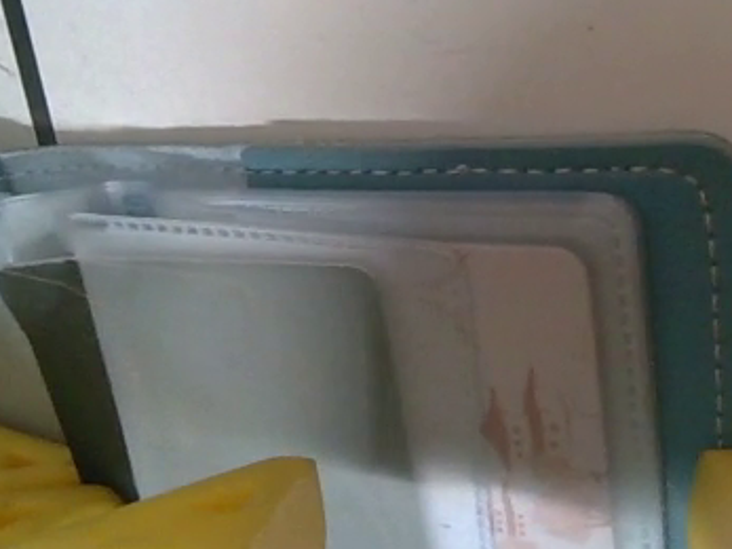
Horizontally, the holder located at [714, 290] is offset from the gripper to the right.
